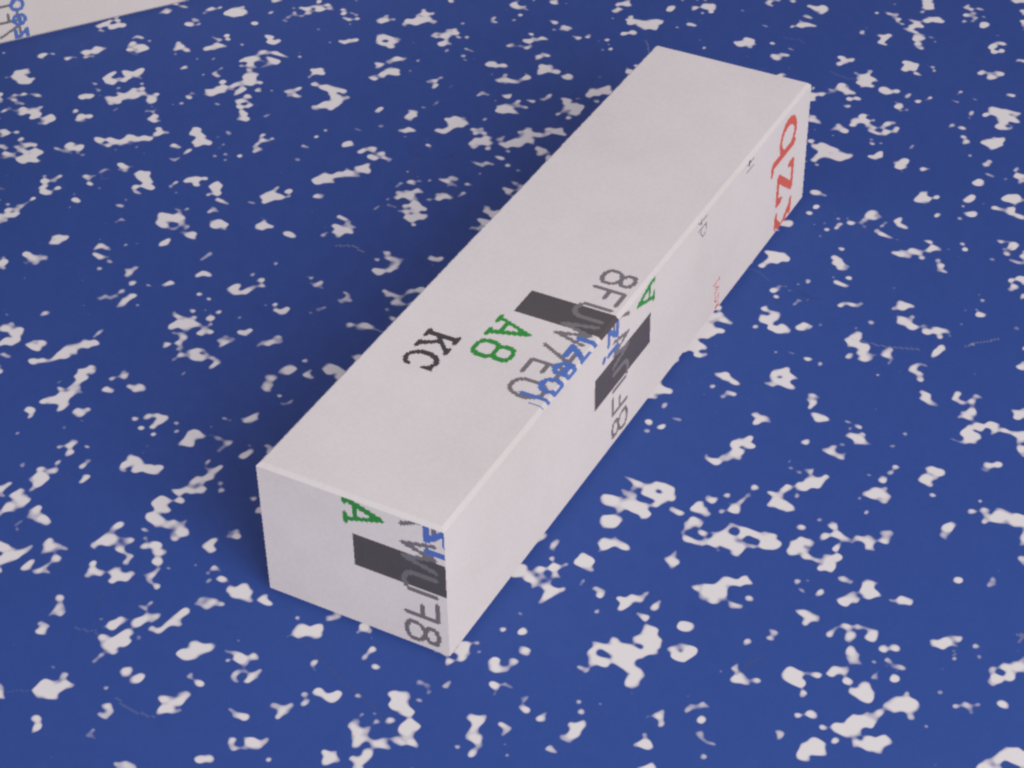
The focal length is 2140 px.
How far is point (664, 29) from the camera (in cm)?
61.9
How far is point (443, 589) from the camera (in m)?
0.41
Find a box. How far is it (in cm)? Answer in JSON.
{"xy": [531, 351], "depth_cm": 44.5}
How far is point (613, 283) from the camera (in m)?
0.46
